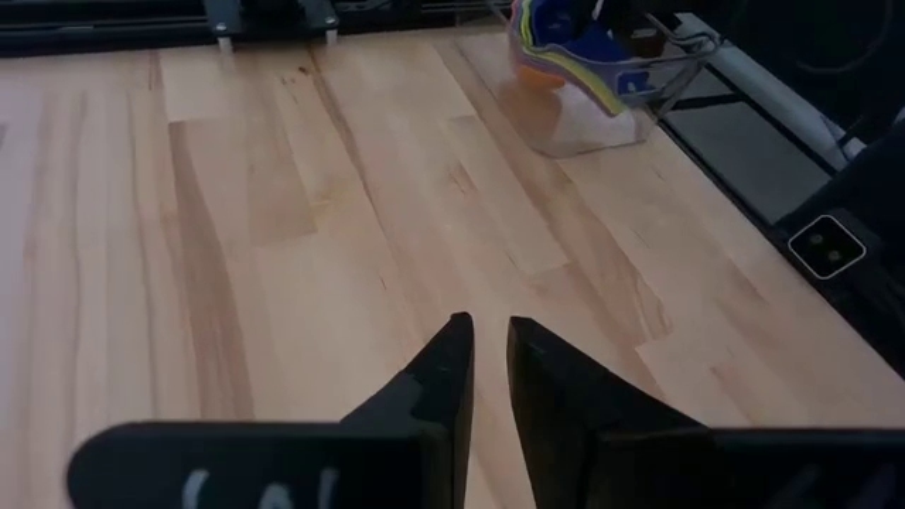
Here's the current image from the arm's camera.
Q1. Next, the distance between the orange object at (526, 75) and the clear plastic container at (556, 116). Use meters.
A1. Around 0.065 m.

